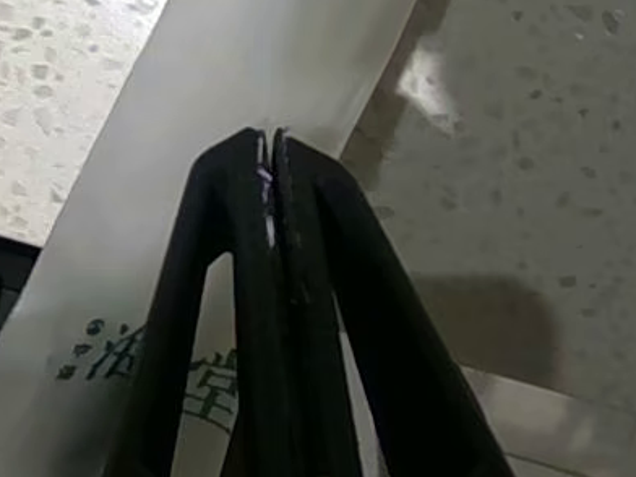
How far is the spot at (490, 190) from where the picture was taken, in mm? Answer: 215 mm
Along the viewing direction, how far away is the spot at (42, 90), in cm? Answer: 21.0 cm
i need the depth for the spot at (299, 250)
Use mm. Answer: 112 mm
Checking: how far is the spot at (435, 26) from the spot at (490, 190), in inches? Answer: 1.4 in
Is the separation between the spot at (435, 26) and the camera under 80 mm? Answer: No
